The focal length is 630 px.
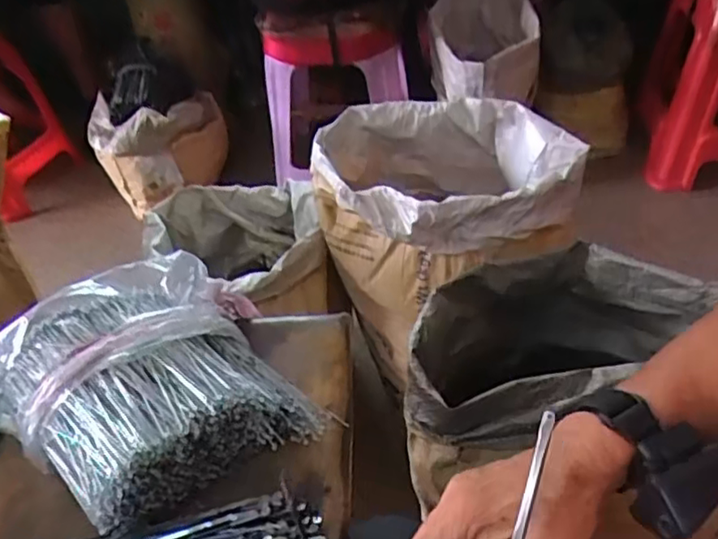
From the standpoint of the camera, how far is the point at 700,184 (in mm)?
2314

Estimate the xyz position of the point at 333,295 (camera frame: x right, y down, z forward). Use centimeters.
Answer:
(-4.2, 4.5, 107.7)

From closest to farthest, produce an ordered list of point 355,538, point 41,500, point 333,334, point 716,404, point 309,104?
point 716,404
point 355,538
point 41,500
point 333,334
point 309,104

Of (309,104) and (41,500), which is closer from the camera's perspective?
(41,500)

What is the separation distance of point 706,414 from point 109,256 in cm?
166.8

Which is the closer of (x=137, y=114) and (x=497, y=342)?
(x=497, y=342)

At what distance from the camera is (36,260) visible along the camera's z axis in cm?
170.8

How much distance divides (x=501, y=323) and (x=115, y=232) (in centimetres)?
152.1

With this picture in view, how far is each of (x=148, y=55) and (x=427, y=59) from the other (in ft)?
2.526

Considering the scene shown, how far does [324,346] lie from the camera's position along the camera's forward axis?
1.989 feet

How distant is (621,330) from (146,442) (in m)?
0.668

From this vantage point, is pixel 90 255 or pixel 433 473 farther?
pixel 90 255

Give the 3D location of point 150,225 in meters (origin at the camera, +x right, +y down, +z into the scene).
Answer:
(-0.362, -0.077, 1.123)

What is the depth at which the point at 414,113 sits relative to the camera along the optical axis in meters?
1.061

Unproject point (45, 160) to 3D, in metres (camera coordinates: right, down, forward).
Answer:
(-0.927, -0.323, 1.922)

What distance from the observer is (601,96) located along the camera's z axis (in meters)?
2.552

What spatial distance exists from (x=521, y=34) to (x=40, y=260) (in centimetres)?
177.6

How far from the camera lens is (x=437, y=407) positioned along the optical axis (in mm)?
621

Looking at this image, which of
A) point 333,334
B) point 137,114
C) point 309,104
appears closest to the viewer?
point 333,334

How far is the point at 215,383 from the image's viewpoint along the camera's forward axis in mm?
492

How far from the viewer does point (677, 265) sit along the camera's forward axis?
2.095 metres

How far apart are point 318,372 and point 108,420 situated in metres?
0.188

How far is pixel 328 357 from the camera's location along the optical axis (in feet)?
1.956
